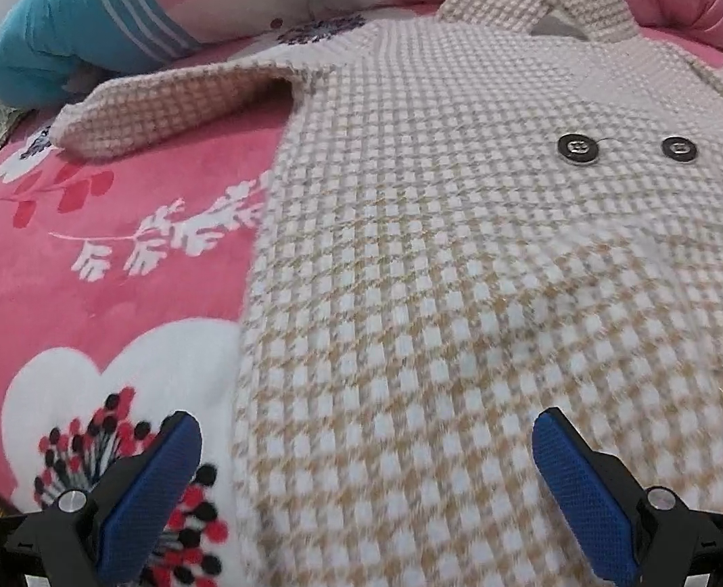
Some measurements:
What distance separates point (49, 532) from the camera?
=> 5.1 centimeters
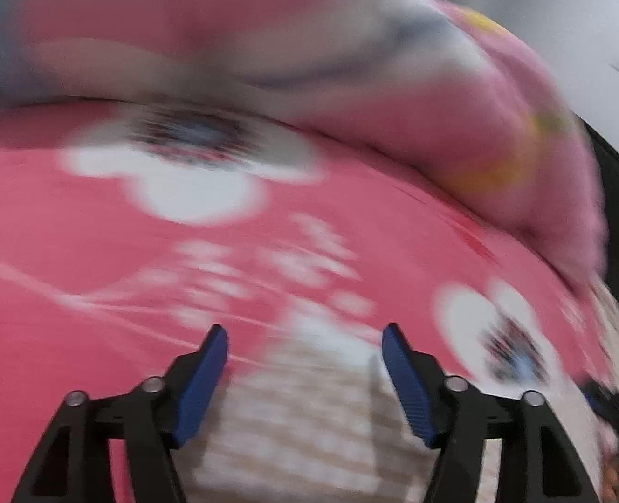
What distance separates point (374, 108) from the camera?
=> 27.2 centimeters
